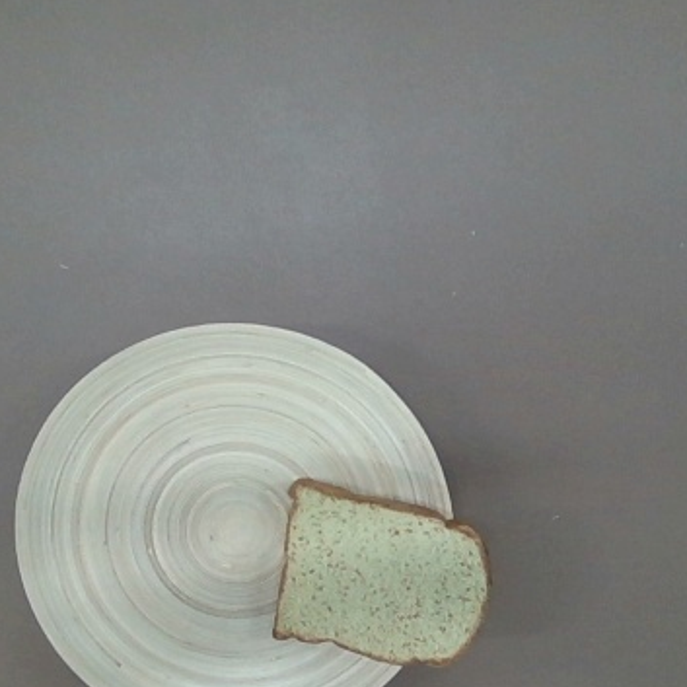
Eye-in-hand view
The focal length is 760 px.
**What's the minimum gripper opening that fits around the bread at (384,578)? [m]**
0.138

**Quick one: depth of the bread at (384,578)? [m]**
0.510

